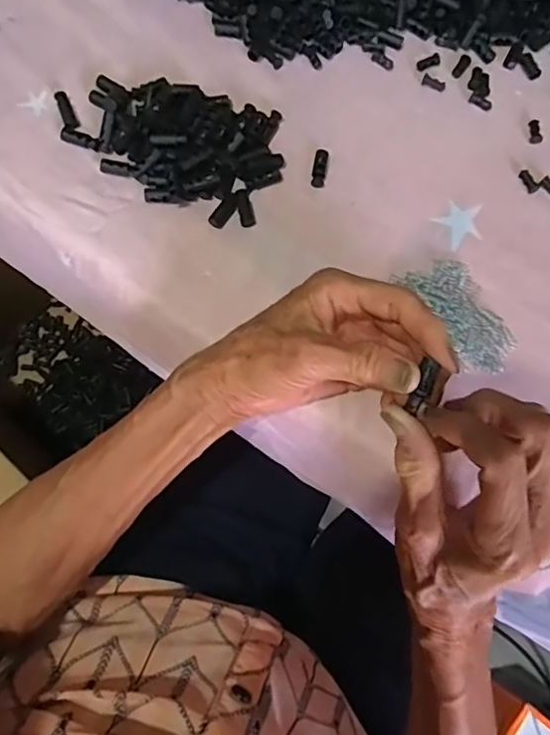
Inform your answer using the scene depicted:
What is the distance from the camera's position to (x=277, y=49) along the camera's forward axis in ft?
1.307

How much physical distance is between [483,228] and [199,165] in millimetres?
194

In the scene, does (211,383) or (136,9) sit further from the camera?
(136,9)

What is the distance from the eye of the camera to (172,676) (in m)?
0.339

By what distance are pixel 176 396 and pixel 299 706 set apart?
21.0 centimetres

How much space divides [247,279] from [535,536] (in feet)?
0.716

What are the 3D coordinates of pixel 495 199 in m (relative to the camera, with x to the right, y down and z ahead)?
(0.151, -0.115, 0.383)

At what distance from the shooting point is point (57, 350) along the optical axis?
2.920ft

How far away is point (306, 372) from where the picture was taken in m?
0.280

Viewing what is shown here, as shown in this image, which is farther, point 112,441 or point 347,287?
point 112,441

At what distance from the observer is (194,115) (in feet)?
1.200

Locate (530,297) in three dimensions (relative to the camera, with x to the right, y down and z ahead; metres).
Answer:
(0.166, -0.046, 0.365)

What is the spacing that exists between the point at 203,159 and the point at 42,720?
1.104 ft

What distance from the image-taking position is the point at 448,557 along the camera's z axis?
0.266 metres

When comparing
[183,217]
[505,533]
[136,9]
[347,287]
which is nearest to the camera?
[505,533]

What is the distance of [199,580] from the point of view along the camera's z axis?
42.4 cm

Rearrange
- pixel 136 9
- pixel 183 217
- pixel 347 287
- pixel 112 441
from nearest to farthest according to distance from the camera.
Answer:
pixel 347 287 → pixel 112 441 → pixel 183 217 → pixel 136 9

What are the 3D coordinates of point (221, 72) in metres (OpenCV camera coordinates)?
(-0.038, -0.207, 0.391)

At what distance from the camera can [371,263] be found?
365mm

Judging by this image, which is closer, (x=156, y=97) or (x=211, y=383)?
(x=211, y=383)

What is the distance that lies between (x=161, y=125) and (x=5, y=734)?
36.1 cm

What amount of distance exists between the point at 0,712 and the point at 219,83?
1.348 feet

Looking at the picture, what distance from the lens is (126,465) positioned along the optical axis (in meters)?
0.330
